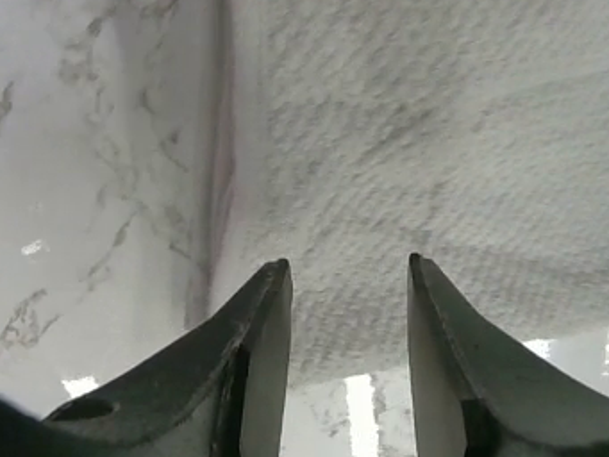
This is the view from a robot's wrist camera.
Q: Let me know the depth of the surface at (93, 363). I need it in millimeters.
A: 207 mm
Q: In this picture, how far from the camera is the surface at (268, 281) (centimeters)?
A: 13.1 cm
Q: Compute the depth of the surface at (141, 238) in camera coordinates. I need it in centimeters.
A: 19.2 cm
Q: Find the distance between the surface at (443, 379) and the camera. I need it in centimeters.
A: 9.2 cm
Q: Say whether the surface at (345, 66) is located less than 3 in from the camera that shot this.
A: no
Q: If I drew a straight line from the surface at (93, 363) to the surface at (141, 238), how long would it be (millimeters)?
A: 43 mm
